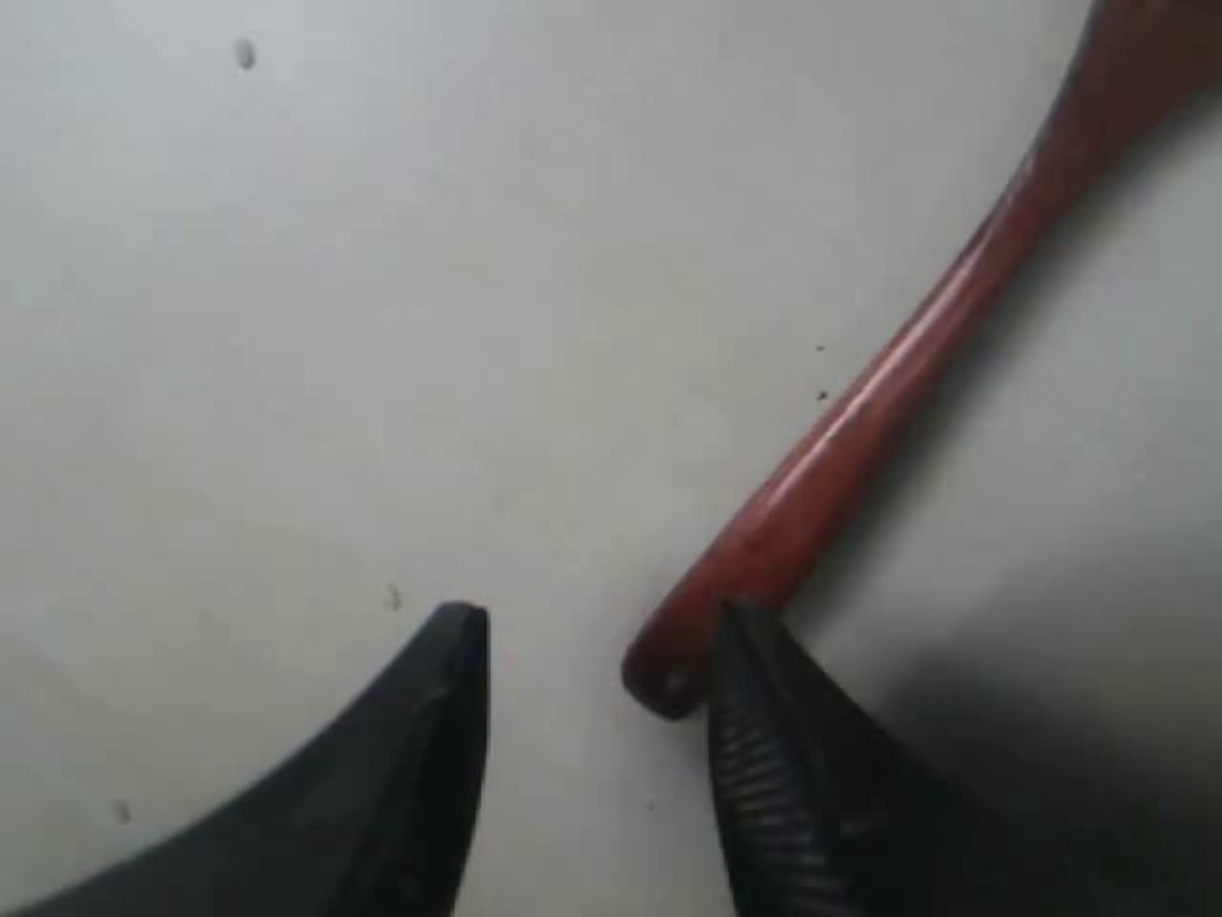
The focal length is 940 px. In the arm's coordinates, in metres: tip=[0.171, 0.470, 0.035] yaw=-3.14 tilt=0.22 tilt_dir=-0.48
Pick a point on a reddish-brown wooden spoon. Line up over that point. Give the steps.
Reddish-brown wooden spoon: pixel (1148, 58)
Spot straight below the gripper: (643, 567)
Gap right in the image ~ 0.063 m
Gap up in the image ~ 0.077 m
Image right, in the arm's axes = (cos(yaw), sin(yaw)) = (cos(-3.14), sin(-3.14)) = (-1.000, -0.002)
Image up, in the arm's axes = (-sin(yaw), cos(yaw)) = (0.002, -1.000)
Move = gap right * image right + gap up * image up = 0.063 * (-1.000, -0.002) + 0.077 * (0.002, -1.000) = (-0.063, -0.077) m
New position = tip + move = (0.171, 0.470) + (-0.063, -0.077) = (0.108, 0.393) m
Length of the move = sqrt((-0.063)**2 + (-0.077)**2) = 0.099 m
Lined up to begin with (within 0.02 m)? 0.099 >= 0.02, so no
